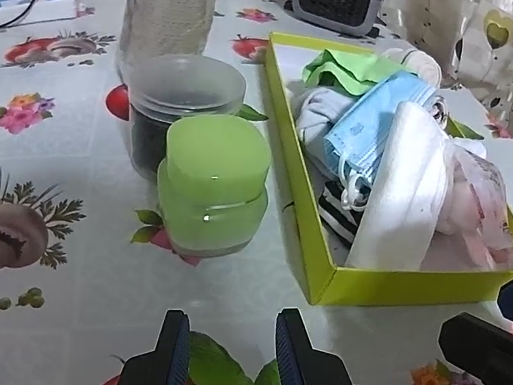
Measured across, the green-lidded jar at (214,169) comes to 5 centimetres.
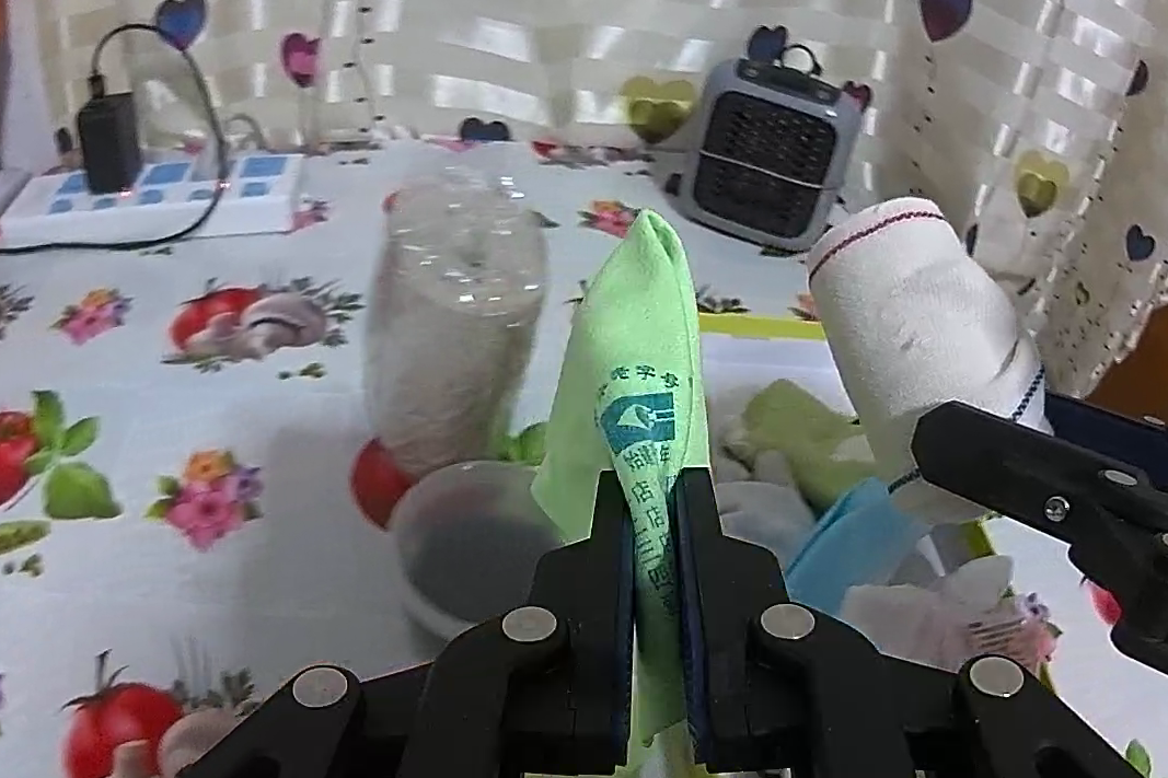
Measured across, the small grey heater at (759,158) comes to 13 centimetres.
